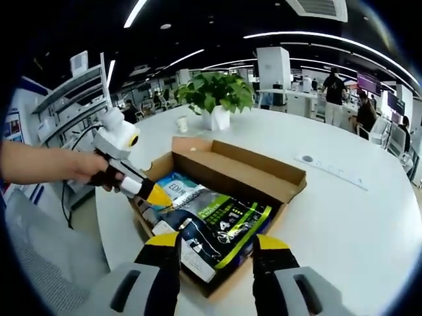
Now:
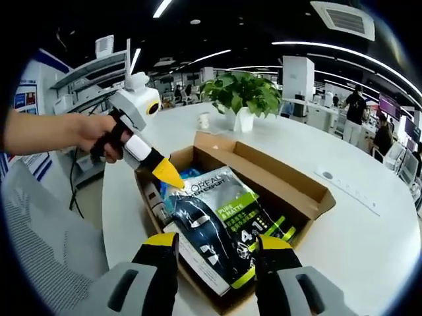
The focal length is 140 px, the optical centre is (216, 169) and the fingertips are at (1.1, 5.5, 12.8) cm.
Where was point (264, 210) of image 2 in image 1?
[239, 202]
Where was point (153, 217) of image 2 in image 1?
[143, 222]
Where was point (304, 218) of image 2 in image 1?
[278, 202]
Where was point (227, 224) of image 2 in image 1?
[207, 220]
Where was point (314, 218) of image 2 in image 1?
[287, 202]
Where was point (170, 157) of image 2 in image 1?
[151, 165]
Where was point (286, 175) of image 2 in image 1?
[263, 165]
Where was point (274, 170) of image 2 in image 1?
[251, 162]
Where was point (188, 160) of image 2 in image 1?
[169, 165]
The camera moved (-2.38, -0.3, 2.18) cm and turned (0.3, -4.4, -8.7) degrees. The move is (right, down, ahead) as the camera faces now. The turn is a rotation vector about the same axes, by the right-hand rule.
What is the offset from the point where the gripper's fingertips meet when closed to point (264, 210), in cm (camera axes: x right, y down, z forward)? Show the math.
Same point in image 1: (239, 202)
Lens distortion: too large to triangulate
Depth by eye ≈ 17.4 cm
Right of the camera ≈ 6.5 cm
Down from the camera ≈ 5.6 cm
Offset = (right, down, depth) - fingertips = (6.5, 5.6, 17.4) - (1.1, 5.5, 12.8) = (5.4, 0.1, 4.6) cm
Between the fingers? no
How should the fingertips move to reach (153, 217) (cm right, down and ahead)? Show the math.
Same point in image 1: (143, 222)
Lens distortion: too large to triangulate
Depth by eye ≈ 19.6 cm
Right of the camera ≈ -10.0 cm
Down from the camera ≈ 7.6 cm
Offset = (right, down, depth) - fingertips = (-10.0, 7.6, 19.6) - (1.1, 5.5, 12.8) = (-11.1, 2.1, 6.8) cm
Between the fingers? no
